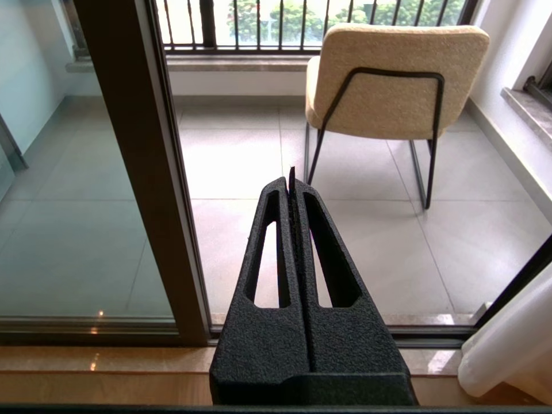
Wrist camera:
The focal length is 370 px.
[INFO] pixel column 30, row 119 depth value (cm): 55.6
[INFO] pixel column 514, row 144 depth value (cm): 187.5
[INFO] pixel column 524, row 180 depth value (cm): 178.8
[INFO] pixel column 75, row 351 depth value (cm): 107.6
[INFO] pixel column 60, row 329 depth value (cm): 104.7
